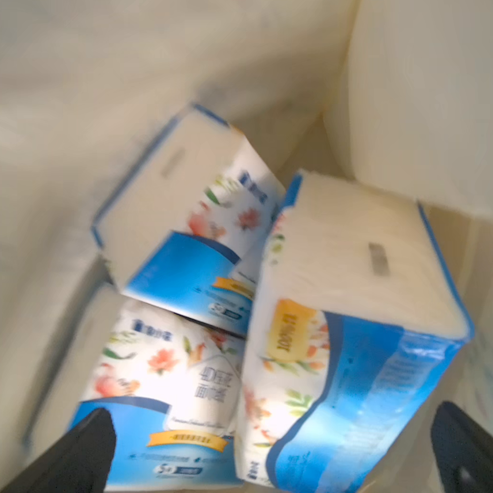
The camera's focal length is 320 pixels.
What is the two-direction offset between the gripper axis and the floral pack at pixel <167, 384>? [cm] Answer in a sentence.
You'd move 5.4 centimeters to the left and 5.7 centimeters down.
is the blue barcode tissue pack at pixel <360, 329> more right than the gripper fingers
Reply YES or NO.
YES
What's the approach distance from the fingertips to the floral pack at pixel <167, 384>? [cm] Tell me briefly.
5.1 centimeters in the pointing direction.
